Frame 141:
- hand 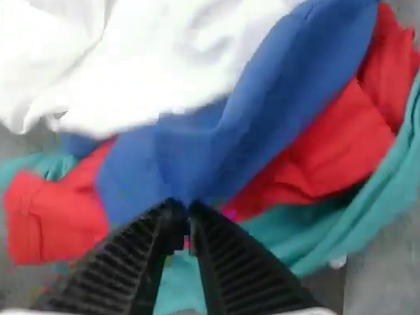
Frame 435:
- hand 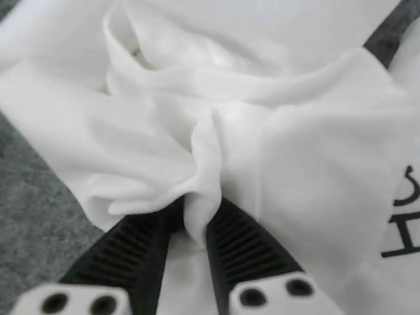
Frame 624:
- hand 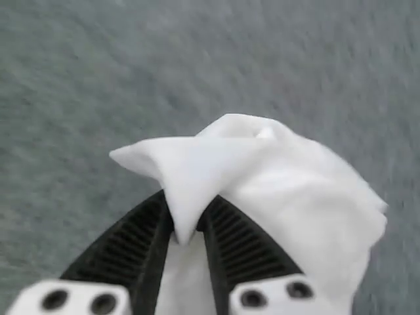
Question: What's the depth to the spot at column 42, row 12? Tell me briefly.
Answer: 23.1 centimetres from the camera.

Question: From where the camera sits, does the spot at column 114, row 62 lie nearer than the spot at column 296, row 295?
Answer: No

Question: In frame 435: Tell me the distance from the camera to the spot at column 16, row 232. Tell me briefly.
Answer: About 12.1 centimetres from the camera.

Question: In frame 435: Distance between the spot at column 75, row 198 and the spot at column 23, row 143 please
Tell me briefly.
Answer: It's about 2.8 centimetres.

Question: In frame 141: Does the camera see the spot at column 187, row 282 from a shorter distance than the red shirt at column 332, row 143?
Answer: No

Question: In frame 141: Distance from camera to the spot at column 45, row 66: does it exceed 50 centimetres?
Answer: No

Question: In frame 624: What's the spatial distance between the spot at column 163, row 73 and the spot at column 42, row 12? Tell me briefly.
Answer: About 10.3 centimetres apart.

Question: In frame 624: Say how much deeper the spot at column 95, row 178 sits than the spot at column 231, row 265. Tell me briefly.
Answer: Roughly 13.3 centimetres farther from the camera.

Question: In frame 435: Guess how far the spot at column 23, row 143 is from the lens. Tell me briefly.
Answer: Depth: 11.4 centimetres.

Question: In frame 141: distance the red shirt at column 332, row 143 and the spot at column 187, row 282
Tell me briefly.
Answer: About 13.3 centimetres apart.

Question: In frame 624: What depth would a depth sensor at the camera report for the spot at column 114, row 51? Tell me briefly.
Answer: I'd say 23.8 centimetres.

